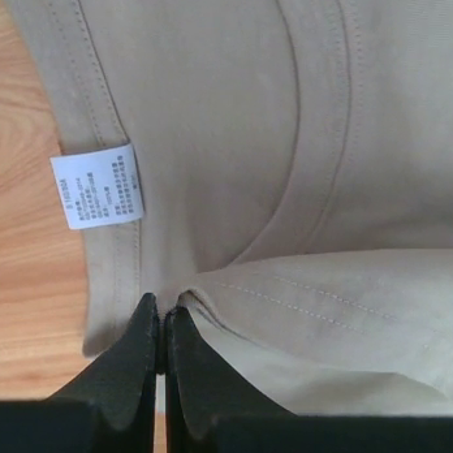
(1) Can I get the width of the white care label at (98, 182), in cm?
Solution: The white care label at (98, 182): about 3.1 centimeters.
